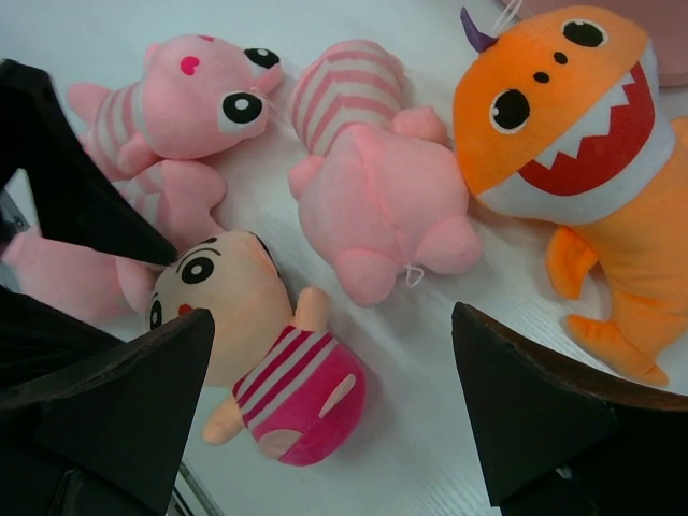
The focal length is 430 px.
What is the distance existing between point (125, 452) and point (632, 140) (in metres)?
0.25

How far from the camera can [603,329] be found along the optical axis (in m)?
0.26

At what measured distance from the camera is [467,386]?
0.13 meters

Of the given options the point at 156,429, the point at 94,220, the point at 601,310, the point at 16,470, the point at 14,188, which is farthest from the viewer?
the point at 14,188

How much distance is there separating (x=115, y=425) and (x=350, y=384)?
0.19 metres

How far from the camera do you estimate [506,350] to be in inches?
3.88

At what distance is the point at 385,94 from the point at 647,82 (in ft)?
0.49

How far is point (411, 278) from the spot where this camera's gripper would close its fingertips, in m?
0.13

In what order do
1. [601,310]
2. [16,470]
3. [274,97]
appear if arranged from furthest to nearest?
[274,97] → [601,310] → [16,470]

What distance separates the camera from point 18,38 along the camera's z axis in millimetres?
524

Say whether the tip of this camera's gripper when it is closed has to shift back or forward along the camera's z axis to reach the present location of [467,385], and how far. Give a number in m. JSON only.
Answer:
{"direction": "back", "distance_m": 0.018}

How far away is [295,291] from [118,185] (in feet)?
0.54

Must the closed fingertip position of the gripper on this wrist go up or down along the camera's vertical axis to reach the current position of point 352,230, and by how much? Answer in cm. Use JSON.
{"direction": "up", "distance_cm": 3.8}

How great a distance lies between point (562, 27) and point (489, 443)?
0.21 meters

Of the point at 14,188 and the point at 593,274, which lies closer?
the point at 593,274

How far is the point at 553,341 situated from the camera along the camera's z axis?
0.929 ft

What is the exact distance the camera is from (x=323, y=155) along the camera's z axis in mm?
301

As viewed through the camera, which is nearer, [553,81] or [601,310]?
[553,81]

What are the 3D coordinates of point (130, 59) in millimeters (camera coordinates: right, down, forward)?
(-234, -219, 457)

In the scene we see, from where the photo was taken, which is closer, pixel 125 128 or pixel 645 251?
pixel 645 251

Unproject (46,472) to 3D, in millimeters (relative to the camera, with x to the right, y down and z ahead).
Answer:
(-48, 34, 67)

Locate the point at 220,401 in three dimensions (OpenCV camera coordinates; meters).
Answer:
(-0.102, 0.115, 0.346)

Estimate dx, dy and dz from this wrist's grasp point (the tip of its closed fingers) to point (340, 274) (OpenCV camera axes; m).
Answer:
(0.002, -0.011, 0.116)

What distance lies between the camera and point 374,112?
0.933ft

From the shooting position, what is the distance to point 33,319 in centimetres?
17.1

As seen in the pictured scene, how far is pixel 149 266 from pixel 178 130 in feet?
0.35

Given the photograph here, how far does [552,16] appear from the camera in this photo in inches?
8.98
